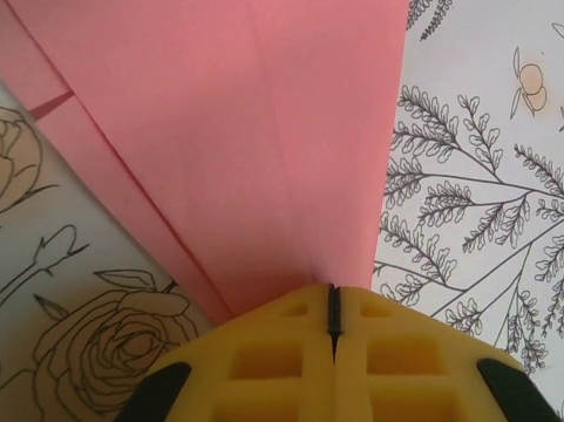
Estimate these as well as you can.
Tell me how much farther the gripper must advance to line up with the slim salmon-pink paper plane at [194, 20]. Report lengths in centimetres. Tell me briefly. -> Close to 1.5 cm.
Alignment to the slim salmon-pink paper plane, two components please: lateral and vertical. Report lengths in centimetres. Answer in a sentence. -> Move 2.5 cm to the left and 5.6 cm up.
